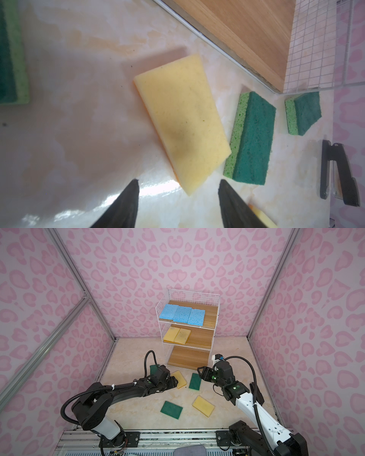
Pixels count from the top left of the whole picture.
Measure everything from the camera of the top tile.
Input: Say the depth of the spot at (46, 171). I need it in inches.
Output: 3.6 in
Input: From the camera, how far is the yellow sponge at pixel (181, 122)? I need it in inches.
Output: 4.7 in
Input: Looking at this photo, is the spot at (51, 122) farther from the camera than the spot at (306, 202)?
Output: Nope
